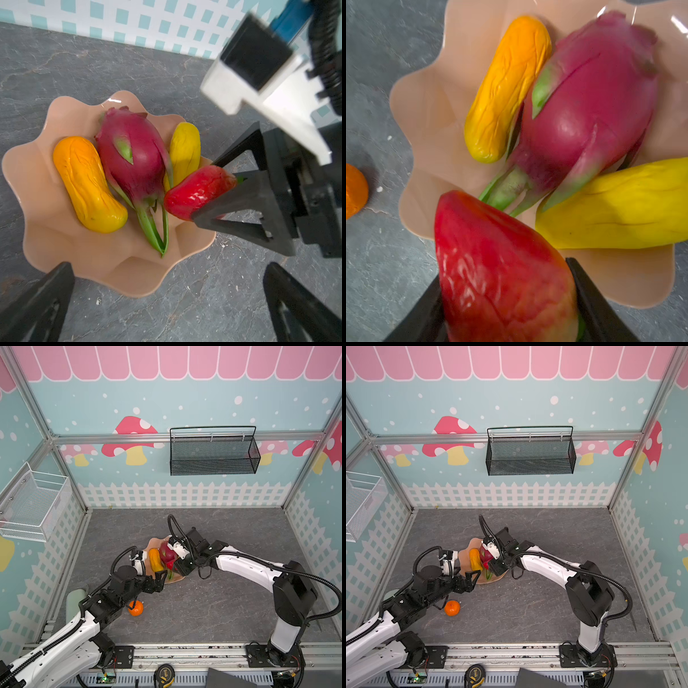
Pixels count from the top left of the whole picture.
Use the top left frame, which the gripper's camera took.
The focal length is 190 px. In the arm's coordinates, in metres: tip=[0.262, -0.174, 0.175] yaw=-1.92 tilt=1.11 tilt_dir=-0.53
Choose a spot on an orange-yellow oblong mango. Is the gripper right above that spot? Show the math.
Orange-yellow oblong mango: pixel (85, 184)
Where the gripper would land: (125, 291)
Offset right in the picture ≈ -0.054 m
Offset up in the picture ≈ 0.096 m
Picture right, in the arm's axes = (cos(yaw), sin(yaw)) = (cos(-1.92), sin(-1.92)) = (-0.342, -0.940)
Picture up, in the arm's axes = (-sin(yaw), cos(yaw)) = (0.940, -0.342)
Move = offset right · picture right + offset up · picture up = -0.054 · (-0.342, -0.940) + 0.096 · (0.940, -0.342) = (0.109, 0.018) m
Goal = tip + move = (0.262, -0.174) + (0.109, 0.018) = (0.371, -0.156) m
Distance to move = √(0.109² + 0.018²) = 0.110 m
Lined up (within 0.02 m)? 0.110 ≥ 0.02, so no
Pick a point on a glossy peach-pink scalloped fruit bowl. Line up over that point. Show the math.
Glossy peach-pink scalloped fruit bowl: pixel (44, 225)
Where the gripper would land: (125, 291)
Offset right in the picture ≈ -0.085 m
Offset up in the picture ≈ 0.054 m
Picture right, in the arm's axes = (cos(yaw), sin(yaw)) = (cos(-1.92), sin(-1.92)) = (-0.342, -0.940)
Picture up, in the arm's axes = (-sin(yaw), cos(yaw)) = (0.940, -0.342)
Move = offset right · picture right + offset up · picture up = -0.085 · (-0.342, -0.940) + 0.054 · (0.940, -0.342) = (0.080, 0.061) m
Goal = tip + move = (0.262, -0.174) + (0.080, 0.061) = (0.342, -0.113) m
Distance to move = √(0.080² + 0.061²) = 0.101 m
Lined up to begin with (within 0.02 m)? 0.101 ≥ 0.02, so no
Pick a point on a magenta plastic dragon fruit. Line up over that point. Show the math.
Magenta plastic dragon fruit: pixel (133, 157)
Where the gripper would land: (125, 291)
Offset right in the picture ≈ -0.008 m (measured in the arm's xy plane; from this camera angle, the point appears right of the landing spot)
Offset up in the picture ≈ 0.126 m
Picture right, in the arm's axes = (cos(yaw), sin(yaw)) = (cos(-1.92), sin(-1.92)) = (-0.342, -0.940)
Picture up, in the arm's axes = (-sin(yaw), cos(yaw)) = (0.940, -0.342)
Move = offset right · picture right + offset up · picture up = -0.008 · (-0.342, -0.940) + 0.126 · (0.940, -0.342) = (0.121, -0.036) m
Goal = tip + move = (0.262, -0.174) + (0.121, -0.036) = (0.383, -0.210) m
Distance to move = √(0.121² + (-0.036)²) = 0.126 m
Lined up to begin with (within 0.02 m)? 0.126 ≥ 0.02, so no
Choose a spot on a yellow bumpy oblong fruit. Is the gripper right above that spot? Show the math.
Yellow bumpy oblong fruit: pixel (185, 144)
Where the gripper would land: (125, 291)
Offset right in the picture ≈ 0.064 m
Offset up in the picture ≈ 0.168 m
Picture right, in the arm's axes = (cos(yaw), sin(yaw)) = (cos(-1.92), sin(-1.92)) = (-0.342, -0.940)
Picture up, in the arm's axes = (-sin(yaw), cos(yaw)) = (0.940, -0.342)
Move = offset right · picture right + offset up · picture up = 0.064 · (-0.342, -0.940) + 0.168 · (0.940, -0.342) = (0.136, -0.118) m
Goal = tip + move = (0.262, -0.174) + (0.136, -0.118) = (0.398, -0.292) m
Distance to move = √(0.136² + (-0.118)²) = 0.180 m
Lined up (within 0.02 m)? 0.180 ≥ 0.02, so no
